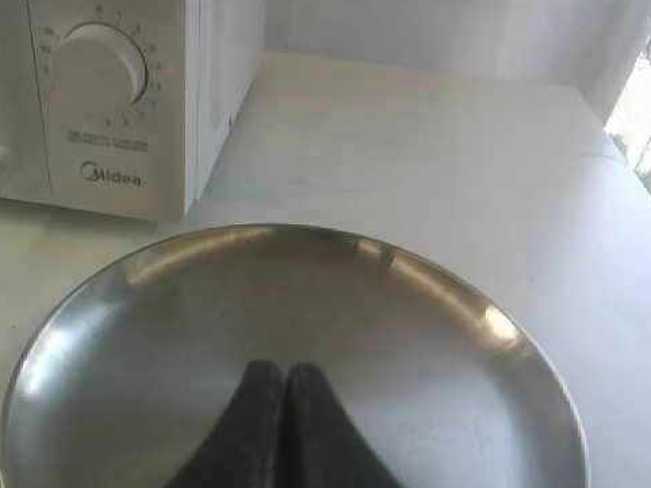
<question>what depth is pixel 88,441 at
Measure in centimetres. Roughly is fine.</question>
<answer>Seen from the camera, pixel 88,441 lies at a depth of 28 centimetres.</answer>
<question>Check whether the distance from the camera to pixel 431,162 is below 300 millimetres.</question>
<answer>No.</answer>
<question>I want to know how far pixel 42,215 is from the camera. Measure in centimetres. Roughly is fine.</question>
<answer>Measured from the camera, pixel 42,215 is 41 centimetres away.</answer>
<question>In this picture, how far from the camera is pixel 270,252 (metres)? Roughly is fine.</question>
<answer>Measured from the camera, pixel 270,252 is 0.38 metres away.</answer>
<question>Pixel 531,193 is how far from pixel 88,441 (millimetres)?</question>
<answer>Pixel 88,441 and pixel 531,193 sit about 358 millimetres from each other.</answer>
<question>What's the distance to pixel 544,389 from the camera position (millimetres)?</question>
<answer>The distance from the camera to pixel 544,389 is 325 millimetres.</answer>
